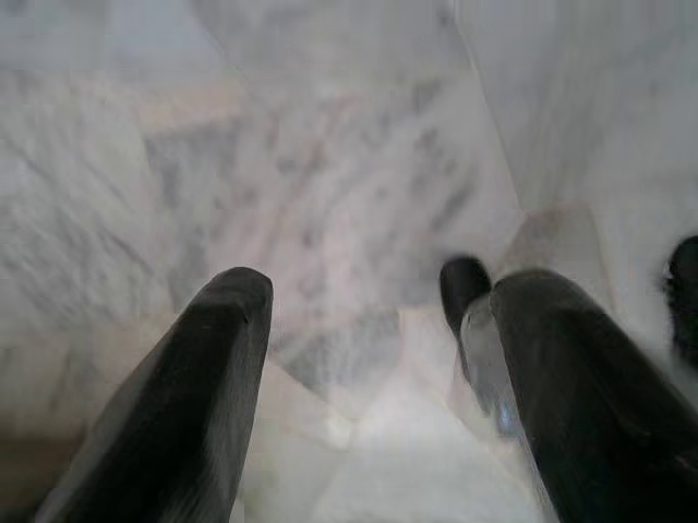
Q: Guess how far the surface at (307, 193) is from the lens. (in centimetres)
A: 64.9 cm
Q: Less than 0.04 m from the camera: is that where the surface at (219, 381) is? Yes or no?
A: no
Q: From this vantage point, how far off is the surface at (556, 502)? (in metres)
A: 0.075 m
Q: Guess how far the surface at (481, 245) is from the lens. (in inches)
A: 24.4 in
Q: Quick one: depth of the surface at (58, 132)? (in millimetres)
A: 709 mm
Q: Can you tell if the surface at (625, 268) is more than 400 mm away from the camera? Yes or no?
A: yes
